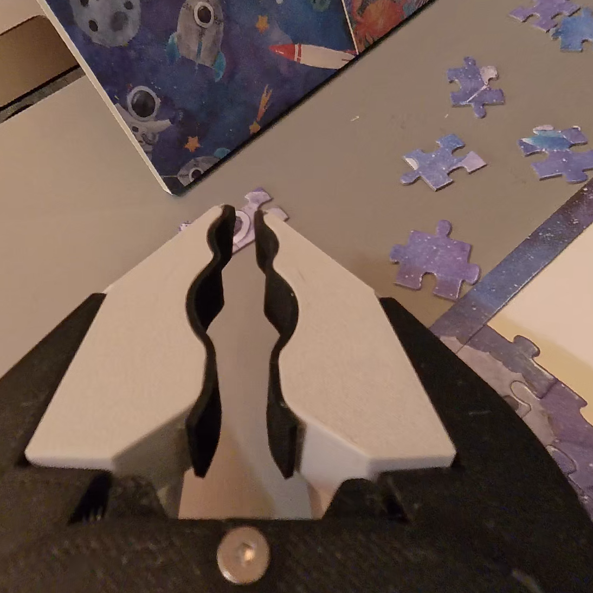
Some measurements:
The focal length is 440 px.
Say the depth of the point at column 40, row 489. In inches, please.
Approximately 2.3 in

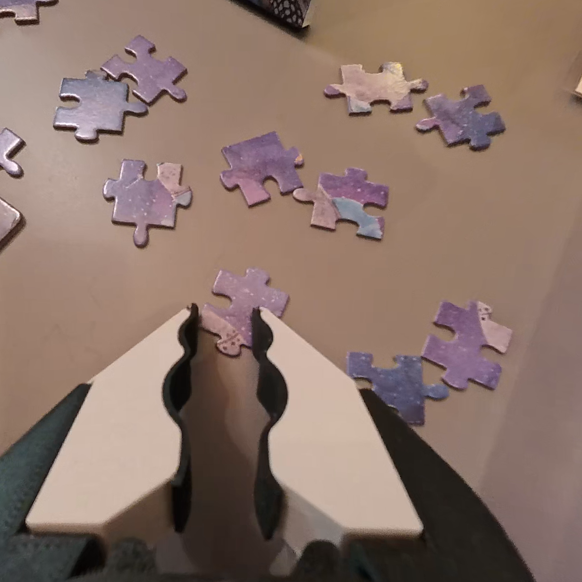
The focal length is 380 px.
Say the depth of the point at column 203, row 485. In inches, please.
Approximately 5.1 in

